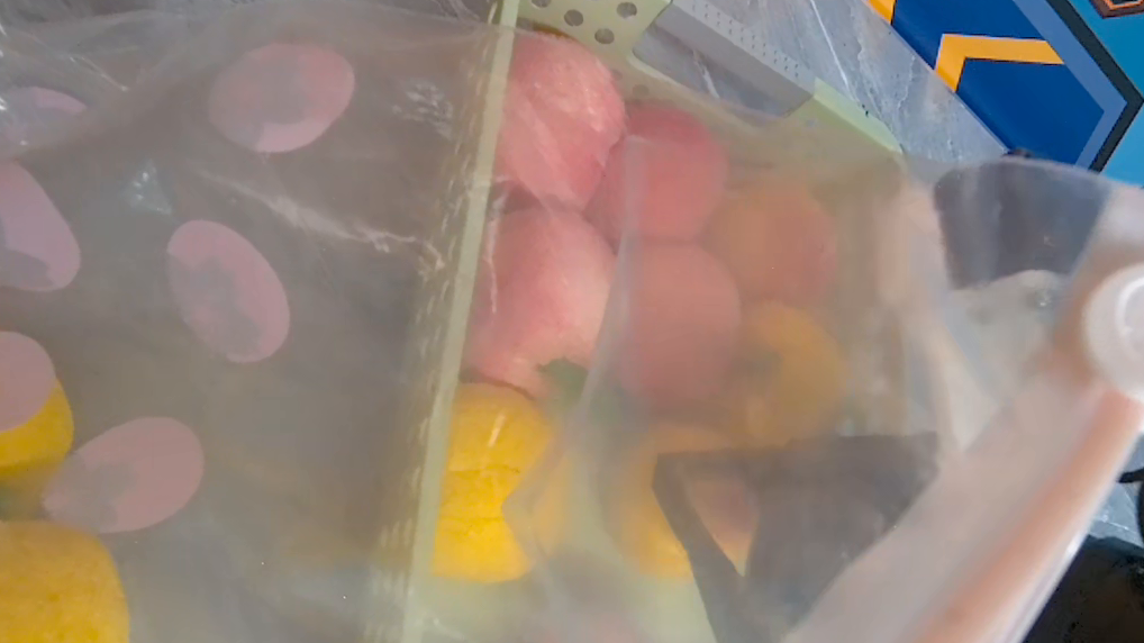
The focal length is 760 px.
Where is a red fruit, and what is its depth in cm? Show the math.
Location: (563, 111)
Opposite edges: (540, 203), (580, 45)
Span in the image = √((580 − 540)² + (203 − 45)²) = 163 px
Physical span ≈ 6.2 cm
Distance = focal length × physical span ÷ span in the image = 760 × 6.2 ÷ 163 = 28.9 cm
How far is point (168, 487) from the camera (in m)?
0.241
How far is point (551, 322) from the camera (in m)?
0.273
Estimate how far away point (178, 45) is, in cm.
26.4
